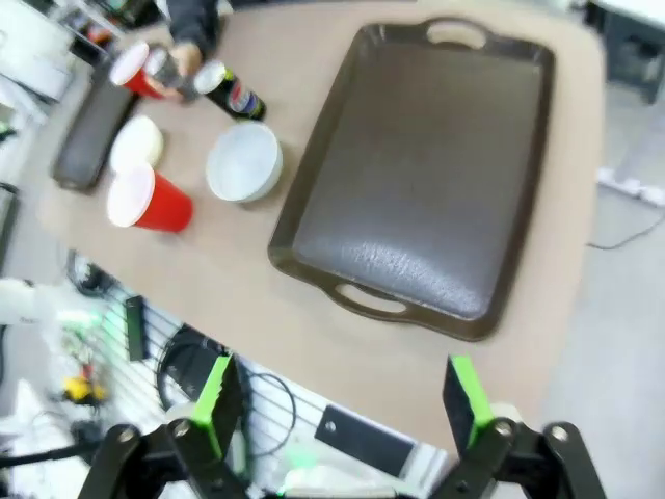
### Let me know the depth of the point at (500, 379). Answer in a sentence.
Its depth is about 14.2 inches.

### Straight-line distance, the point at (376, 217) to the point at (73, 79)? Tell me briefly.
Somewhere around 157.9 inches.

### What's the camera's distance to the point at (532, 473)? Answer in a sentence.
The point at (532, 473) sits about 3.3 inches away.

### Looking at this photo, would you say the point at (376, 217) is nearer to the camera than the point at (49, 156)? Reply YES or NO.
YES

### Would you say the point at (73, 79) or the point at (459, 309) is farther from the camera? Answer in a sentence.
I'd go with the point at (73, 79).

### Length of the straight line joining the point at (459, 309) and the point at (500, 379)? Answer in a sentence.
I'd say 3.5 inches.

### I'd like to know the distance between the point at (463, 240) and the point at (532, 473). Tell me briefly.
Around 13.3 inches, point to point.

